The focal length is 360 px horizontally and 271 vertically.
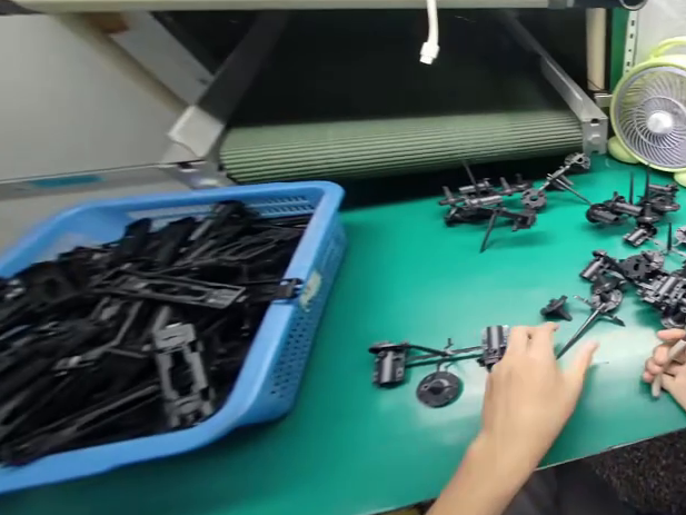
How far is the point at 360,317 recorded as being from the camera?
1.593 ft

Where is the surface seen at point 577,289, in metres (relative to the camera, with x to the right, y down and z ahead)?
(0.220, 0.057, 0.382)

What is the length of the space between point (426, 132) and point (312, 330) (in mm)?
333

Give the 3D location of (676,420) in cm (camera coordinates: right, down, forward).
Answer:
(24.5, 20.5, 24.9)

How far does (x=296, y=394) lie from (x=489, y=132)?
1.394 feet

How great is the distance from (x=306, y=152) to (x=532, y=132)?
279 mm

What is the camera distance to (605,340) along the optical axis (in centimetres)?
32.5

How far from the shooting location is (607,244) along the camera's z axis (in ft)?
1.34

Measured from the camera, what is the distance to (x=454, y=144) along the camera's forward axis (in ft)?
1.68

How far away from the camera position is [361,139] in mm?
564

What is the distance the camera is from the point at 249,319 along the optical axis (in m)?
0.44

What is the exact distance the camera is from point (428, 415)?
1.237 feet

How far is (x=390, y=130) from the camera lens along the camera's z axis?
1.808 ft

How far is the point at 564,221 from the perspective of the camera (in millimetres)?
467

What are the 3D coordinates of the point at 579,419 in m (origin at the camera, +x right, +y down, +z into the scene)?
(0.176, 0.203, 0.304)
